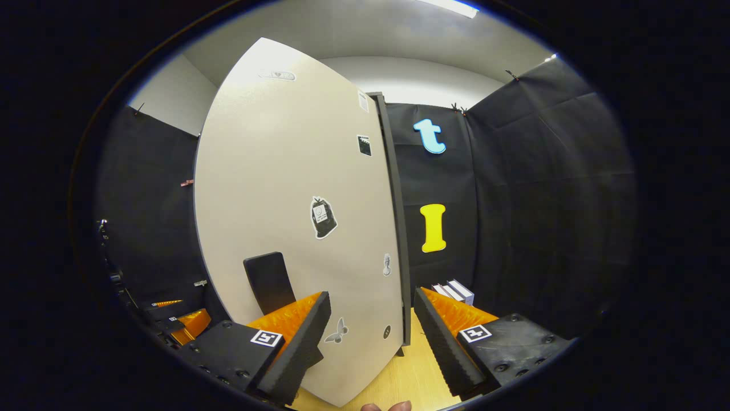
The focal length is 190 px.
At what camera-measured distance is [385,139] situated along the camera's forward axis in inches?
14.95

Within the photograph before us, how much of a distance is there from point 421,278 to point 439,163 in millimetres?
767

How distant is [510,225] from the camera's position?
2.396 ft

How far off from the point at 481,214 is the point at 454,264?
383 millimetres

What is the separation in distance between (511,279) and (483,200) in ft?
1.815

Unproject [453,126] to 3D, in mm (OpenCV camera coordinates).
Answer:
(582, -627, 993)

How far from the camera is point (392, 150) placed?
38.2 cm

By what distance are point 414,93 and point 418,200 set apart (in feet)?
2.871

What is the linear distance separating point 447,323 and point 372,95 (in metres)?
0.511

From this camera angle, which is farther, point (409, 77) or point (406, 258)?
point (409, 77)

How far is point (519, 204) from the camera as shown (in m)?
0.664

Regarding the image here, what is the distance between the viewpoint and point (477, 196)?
38.64 inches

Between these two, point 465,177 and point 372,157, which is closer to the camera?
point 372,157

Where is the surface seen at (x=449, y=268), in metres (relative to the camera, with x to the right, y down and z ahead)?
(0.503, 0.403, 0.970)

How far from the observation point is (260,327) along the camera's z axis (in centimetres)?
7.2

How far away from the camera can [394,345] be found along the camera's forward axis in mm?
346

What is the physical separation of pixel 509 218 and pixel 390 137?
2.665 feet

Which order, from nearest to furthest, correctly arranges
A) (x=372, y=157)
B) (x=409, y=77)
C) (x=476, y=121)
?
(x=372, y=157)
(x=476, y=121)
(x=409, y=77)

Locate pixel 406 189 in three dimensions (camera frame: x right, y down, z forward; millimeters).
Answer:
(221, -126, 959)

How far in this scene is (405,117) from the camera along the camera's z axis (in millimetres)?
972

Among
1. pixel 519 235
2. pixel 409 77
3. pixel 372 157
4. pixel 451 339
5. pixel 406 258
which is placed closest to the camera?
pixel 451 339

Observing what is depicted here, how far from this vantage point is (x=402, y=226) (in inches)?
14.92

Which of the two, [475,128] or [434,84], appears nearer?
[475,128]
